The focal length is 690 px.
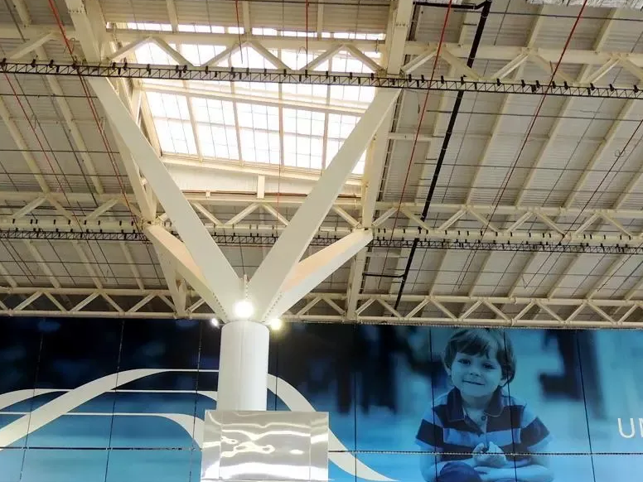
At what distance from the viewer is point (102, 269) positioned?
24552 mm

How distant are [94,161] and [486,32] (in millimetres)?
10766

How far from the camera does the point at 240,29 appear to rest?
1431 cm

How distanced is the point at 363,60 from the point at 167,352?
1559cm

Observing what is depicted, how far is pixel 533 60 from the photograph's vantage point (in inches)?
563

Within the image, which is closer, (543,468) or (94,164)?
(94,164)

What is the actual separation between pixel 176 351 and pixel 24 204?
7.99 m

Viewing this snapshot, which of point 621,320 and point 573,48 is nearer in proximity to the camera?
point 573,48

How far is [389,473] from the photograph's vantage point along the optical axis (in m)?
24.0

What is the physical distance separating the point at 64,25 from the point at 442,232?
11096mm

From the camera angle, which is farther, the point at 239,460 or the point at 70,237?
the point at 70,237

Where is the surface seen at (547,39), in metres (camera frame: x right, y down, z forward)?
(4.71, -4.21, 14.28)

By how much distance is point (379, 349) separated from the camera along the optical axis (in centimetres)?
2589

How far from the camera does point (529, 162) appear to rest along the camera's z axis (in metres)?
18.3

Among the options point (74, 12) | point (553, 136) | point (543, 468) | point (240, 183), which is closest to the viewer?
point (74, 12)

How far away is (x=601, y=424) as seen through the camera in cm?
2501

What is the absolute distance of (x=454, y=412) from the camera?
25023mm

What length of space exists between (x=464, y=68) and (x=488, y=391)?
587 inches

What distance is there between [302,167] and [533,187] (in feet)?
21.7

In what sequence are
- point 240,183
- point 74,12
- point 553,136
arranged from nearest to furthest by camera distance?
point 74,12, point 553,136, point 240,183

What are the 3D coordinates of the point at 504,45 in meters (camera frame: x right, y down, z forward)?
(3.86, -4.14, 14.50)

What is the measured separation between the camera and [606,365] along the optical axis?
25980 millimetres

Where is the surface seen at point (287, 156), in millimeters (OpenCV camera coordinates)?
(-952, -2426, 19815)
